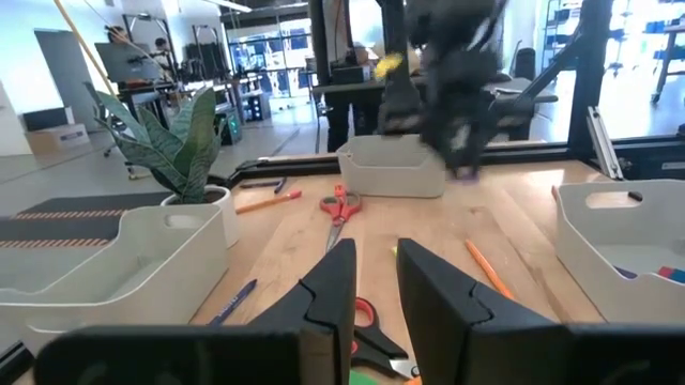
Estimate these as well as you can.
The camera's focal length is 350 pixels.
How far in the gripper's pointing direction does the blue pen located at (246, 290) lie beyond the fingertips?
236 mm
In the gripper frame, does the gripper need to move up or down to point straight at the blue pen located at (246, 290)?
down
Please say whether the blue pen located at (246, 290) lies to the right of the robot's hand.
no
